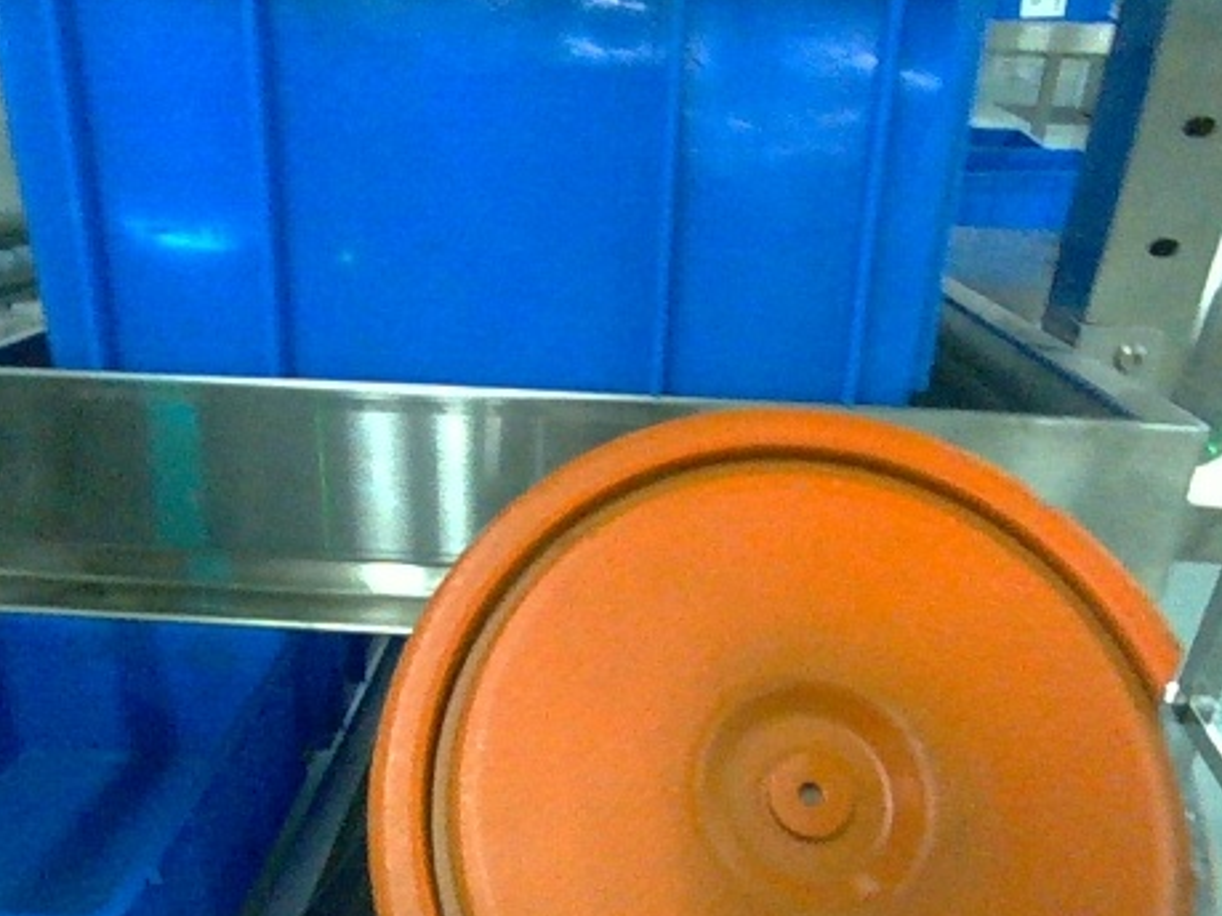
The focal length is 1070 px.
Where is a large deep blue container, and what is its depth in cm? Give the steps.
Location: (472, 145)
Edges: (11, 141), (965, 141)
Span in pixels = 965 - 11 = 954 px
True span: about 31.8 cm
Distance from the camera = focal length * true span / span in pixels = 1070 * 31.8 / 954 = 35.7 cm
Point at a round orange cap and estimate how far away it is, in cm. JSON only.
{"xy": [792, 797], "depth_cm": 6.6}
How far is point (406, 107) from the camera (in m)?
0.343
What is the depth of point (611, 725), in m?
0.066
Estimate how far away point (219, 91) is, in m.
0.346
